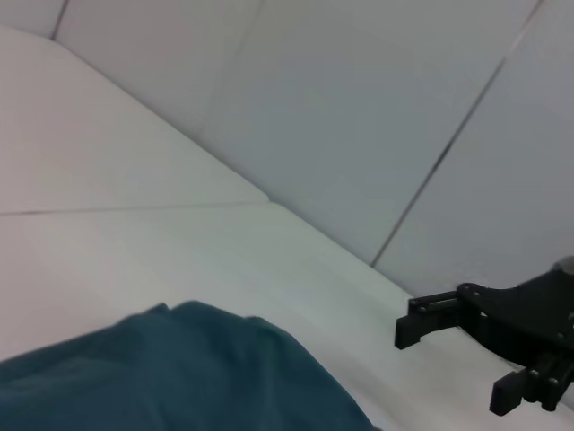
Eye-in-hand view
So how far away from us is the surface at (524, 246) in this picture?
Estimated at 0.745 meters.
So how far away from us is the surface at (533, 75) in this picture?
Estimated at 0.728 meters.
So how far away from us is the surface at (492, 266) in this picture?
Estimated at 0.764 meters.
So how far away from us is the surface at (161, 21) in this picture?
Estimated at 0.994 meters.
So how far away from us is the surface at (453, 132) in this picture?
Estimated at 0.777 meters.
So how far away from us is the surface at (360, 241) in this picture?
Estimated at 0.846 meters.
